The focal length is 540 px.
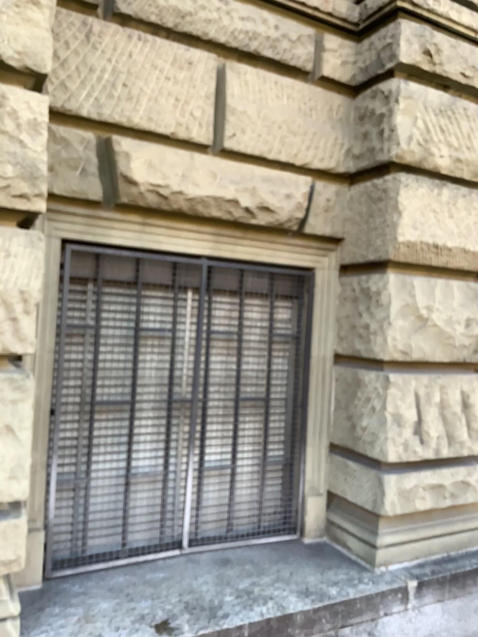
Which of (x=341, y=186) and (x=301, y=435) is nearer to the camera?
(x=341, y=186)

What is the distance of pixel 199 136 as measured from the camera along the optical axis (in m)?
2.62

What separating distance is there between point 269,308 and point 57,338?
3.91 ft

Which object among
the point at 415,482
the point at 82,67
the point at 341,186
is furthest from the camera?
the point at 341,186

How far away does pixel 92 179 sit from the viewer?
238cm

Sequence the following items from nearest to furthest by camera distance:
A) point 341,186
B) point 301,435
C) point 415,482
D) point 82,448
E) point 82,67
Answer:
point 82,67 < point 82,448 < point 415,482 < point 341,186 < point 301,435

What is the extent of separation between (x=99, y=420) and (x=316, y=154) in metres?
1.82

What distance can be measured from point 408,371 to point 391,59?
1.66m

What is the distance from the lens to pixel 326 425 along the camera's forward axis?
121 inches

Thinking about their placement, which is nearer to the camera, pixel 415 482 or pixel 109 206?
pixel 109 206

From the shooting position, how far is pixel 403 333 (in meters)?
2.77

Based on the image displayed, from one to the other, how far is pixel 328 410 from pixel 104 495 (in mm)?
1296

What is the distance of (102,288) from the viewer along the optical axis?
8.62 feet

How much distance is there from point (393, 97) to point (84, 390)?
2.18 metres

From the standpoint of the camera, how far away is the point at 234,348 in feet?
9.90

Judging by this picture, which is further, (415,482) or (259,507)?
(259,507)

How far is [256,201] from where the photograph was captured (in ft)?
8.82

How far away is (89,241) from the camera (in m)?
2.48

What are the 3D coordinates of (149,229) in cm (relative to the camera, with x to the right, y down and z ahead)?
(-43, -40, 260)

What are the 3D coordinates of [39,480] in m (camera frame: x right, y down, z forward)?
(-0.88, 0.75, 2.39)

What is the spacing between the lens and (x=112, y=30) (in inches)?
94.7

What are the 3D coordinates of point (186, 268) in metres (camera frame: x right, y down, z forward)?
(-0.27, -0.22, 2.82)

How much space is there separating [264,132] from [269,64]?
365 millimetres
